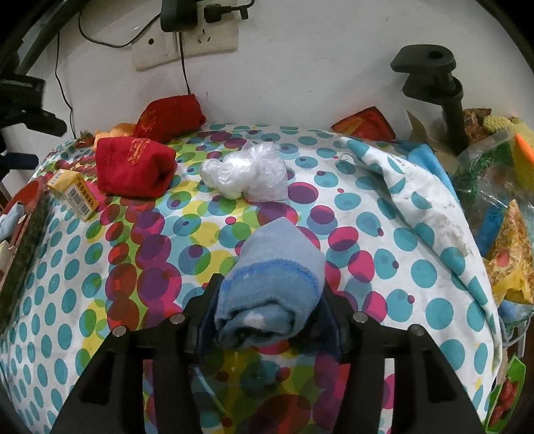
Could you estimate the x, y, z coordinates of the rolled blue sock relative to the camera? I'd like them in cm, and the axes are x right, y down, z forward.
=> 0.3, 1.7, 8.3
